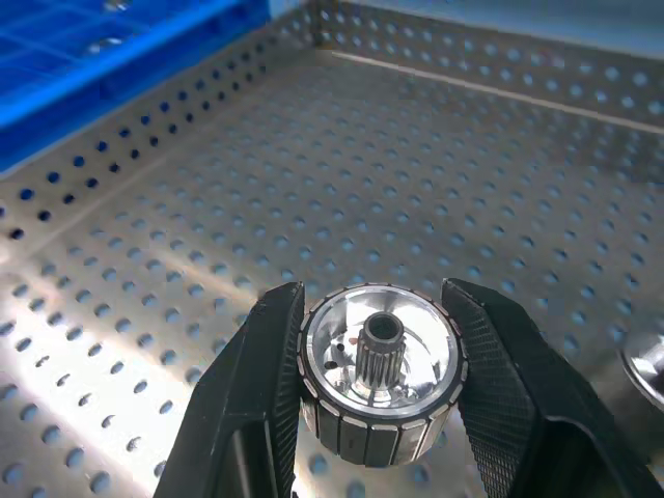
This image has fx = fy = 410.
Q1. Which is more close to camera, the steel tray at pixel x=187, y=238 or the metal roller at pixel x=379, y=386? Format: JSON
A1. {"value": "metal roller"}

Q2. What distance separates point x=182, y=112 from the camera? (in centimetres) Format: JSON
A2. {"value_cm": 27.8}

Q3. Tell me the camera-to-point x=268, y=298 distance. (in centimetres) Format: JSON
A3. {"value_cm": 9.0}

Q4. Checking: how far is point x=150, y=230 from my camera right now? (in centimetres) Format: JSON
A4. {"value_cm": 23.5}

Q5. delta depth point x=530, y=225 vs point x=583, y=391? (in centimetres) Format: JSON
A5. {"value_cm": 16.3}

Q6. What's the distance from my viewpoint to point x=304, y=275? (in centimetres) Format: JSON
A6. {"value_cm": 21.0}

